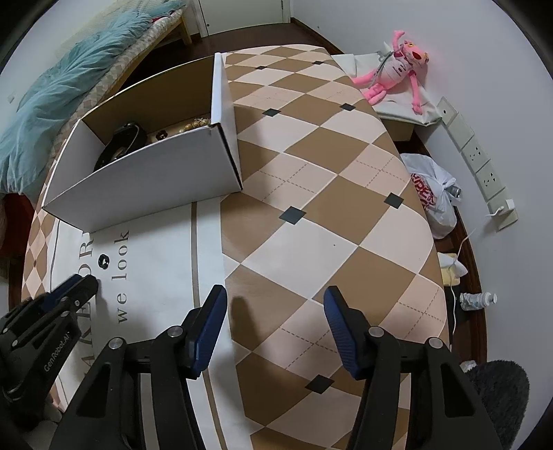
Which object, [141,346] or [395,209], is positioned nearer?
[141,346]

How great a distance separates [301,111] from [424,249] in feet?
0.568

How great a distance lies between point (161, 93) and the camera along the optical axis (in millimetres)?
159

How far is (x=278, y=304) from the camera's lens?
0.134 meters

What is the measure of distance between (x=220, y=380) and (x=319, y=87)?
0.307 meters

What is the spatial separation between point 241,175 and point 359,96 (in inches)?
6.90

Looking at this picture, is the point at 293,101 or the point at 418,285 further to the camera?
the point at 293,101

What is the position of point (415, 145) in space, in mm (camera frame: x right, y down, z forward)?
(543, -344, 637)

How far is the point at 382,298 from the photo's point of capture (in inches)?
5.07

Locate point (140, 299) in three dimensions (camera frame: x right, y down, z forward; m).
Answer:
(-0.107, 0.051, 0.139)

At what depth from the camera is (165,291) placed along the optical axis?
141 millimetres

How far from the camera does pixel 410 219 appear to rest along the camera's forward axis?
14.5 cm

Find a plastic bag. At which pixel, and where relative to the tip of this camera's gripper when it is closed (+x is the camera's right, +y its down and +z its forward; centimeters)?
[431,193], offset (40.3, -14.4, 30.4)

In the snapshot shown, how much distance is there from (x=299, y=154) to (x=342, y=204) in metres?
0.058

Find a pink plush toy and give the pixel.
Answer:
(397, 65)

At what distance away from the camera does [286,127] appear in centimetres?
18.5

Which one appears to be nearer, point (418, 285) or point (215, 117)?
point (215, 117)

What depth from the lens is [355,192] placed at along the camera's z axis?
0.514 ft

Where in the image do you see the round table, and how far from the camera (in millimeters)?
(328, 193), 158 millimeters

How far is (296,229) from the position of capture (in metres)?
0.150
